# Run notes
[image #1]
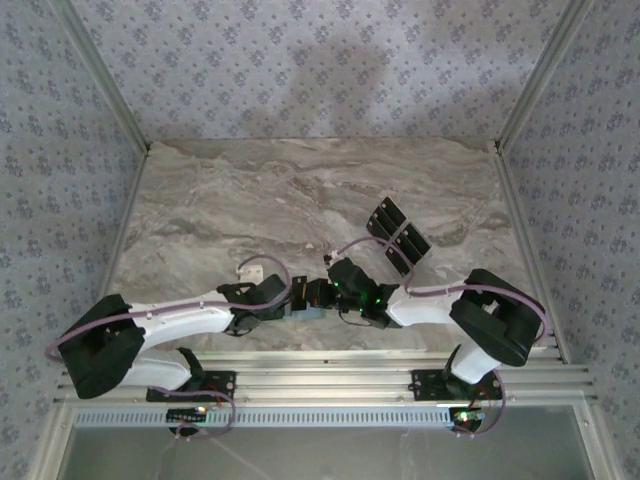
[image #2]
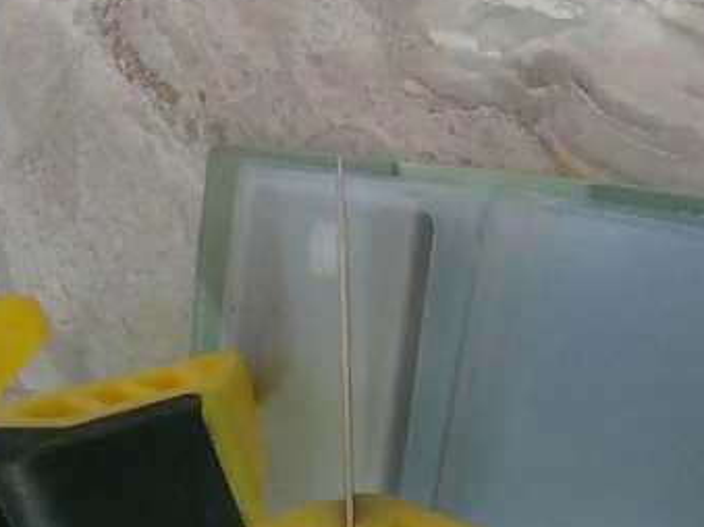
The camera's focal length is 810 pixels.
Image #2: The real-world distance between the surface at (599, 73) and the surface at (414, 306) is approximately 0.056m.
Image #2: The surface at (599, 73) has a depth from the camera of 0.136m.
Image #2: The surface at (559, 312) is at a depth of 0.140m.
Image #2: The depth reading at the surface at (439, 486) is 0.156m.
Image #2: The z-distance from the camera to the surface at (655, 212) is 0.128m.
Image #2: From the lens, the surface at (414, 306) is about 0.162m away.
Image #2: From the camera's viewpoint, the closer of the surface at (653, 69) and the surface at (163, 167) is the surface at (653, 69).
